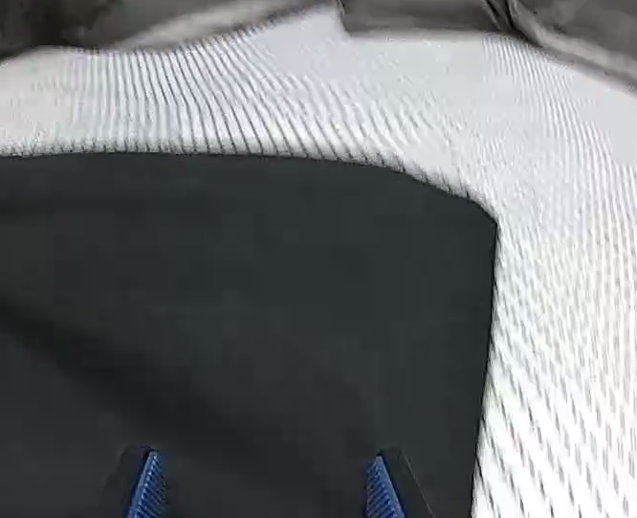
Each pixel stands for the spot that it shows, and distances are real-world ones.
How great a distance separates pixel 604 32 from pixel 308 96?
399mm

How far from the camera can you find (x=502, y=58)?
1.986 feet

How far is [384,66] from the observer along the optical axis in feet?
1.88

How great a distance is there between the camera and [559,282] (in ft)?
0.98

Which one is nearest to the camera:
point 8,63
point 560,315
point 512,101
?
point 560,315

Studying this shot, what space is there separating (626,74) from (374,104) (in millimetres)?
315

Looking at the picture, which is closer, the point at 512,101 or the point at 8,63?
the point at 512,101

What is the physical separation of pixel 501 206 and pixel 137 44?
1.597 ft

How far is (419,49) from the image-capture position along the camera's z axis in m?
0.62

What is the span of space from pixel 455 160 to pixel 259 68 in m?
0.25

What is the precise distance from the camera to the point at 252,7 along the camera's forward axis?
681mm

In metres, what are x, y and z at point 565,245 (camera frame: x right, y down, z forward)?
(0.147, -0.011, 0.328)

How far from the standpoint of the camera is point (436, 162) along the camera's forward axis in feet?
1.37

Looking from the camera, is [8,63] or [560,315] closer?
[560,315]

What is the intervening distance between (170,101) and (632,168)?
40.4 cm

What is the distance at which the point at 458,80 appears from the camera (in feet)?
1.79

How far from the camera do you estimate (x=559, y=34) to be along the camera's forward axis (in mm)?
635

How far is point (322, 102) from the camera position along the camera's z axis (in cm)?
50.4

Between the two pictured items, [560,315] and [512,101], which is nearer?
[560,315]

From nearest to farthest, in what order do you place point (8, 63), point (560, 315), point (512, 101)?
point (560, 315)
point (512, 101)
point (8, 63)

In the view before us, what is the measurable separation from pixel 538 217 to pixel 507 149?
100mm

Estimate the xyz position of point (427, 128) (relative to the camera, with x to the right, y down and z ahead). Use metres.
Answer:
(0.088, -0.106, 0.463)

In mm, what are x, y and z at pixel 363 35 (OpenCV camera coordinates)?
(56, -259, 648)
